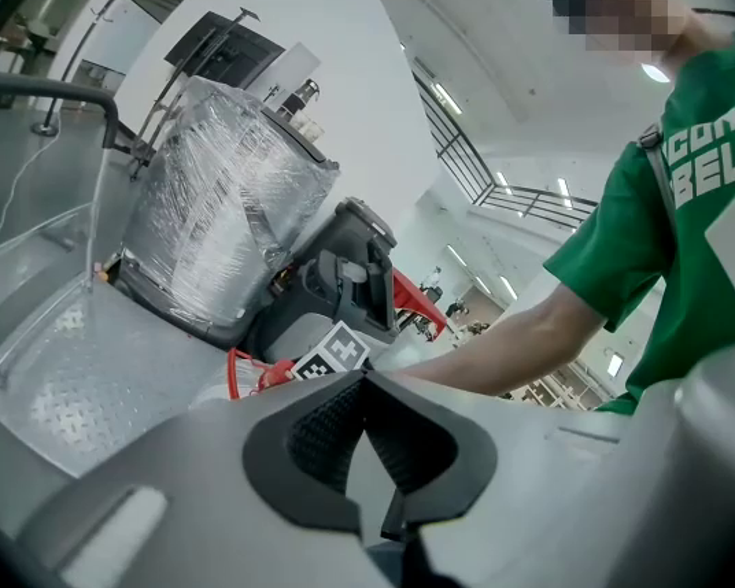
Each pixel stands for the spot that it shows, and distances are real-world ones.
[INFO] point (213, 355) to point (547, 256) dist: 12 feet
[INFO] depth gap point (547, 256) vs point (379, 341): 5 feet
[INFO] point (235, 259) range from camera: 2 feet
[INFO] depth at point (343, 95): 5 feet
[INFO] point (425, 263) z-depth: 20 feet
